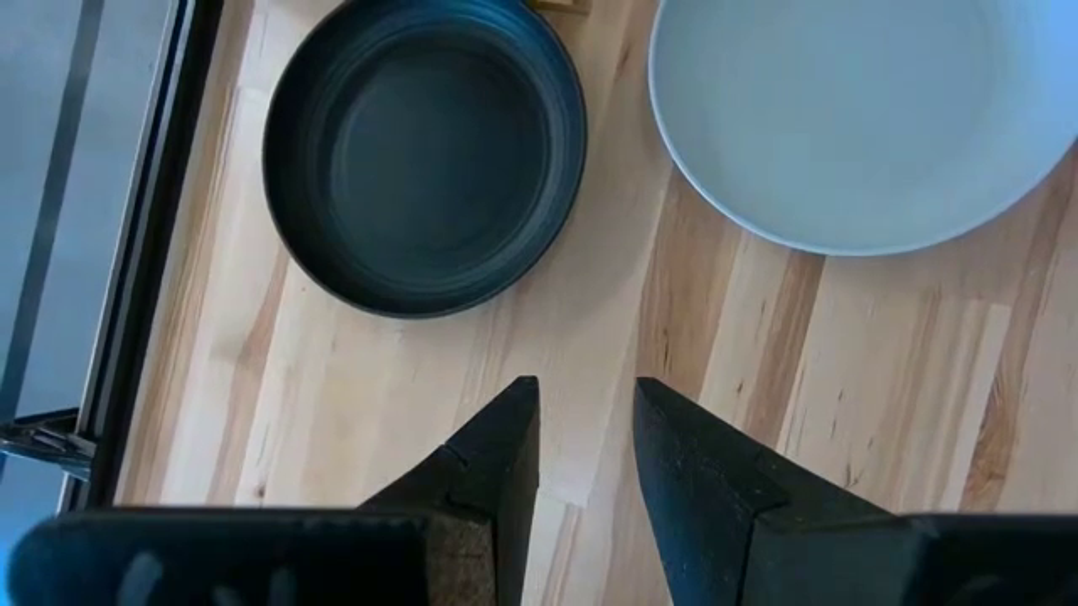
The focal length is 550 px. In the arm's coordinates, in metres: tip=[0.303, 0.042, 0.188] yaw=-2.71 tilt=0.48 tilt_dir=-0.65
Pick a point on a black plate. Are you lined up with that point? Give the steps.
Black plate: at (428, 132)
Going straight down, the gripper lands at: (647, 368)
Error right in the image ≈ -0.126 m
Error up in the image ≈ 0.140 m
Image right, in the arm's axes = (cos(yaw), sin(yaw)) = (cos(-2.71), sin(-2.71)) = (-0.908, -0.418)
Image up, in the arm's axes = (-sin(yaw), cos(yaw)) = (0.418, -0.908)
Move = error right * image right + error up * image up = -0.126 * (-0.908, -0.418) + 0.140 * (0.418, -0.908) = (0.173, -0.074) m
New position = tip + move = (0.303, 0.042) + (0.173, -0.074) = (0.476, -0.032) m
Length of the move = sqrt(0.173^2 + (-0.074)^2) = 0.188 m
Lined up (within 0.02 m)? 0.188 >= 0.02, so no
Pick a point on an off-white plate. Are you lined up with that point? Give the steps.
Off-white plate: at (866, 118)
Going straight down, the gripper lands at: (647, 368)
Error right in the image ≈ 0.113 m
Error up in the image ≈ 0.128 m
Image right, in the arm's axes = (cos(yaw), sin(yaw)) = (cos(-2.71), sin(-2.71)) = (-0.908, -0.418)
Image up, in the arm's axes = (-sin(yaw), cos(yaw)) = (0.418, -0.908)
Move = error right * image right + error up * image up = 0.113 * (-0.908, -0.418) + 0.128 * (0.418, -0.908) = (-0.049, -0.163) m
New position = tip + move = (0.303, 0.042) + (-0.049, -0.163) = (0.254, -0.121) m
Length of the move = sqrt((-0.049)^2 + (-0.163)^2) = 0.170 m
Lined up (within 0.02 m)? 0.170 >= 0.02, so no
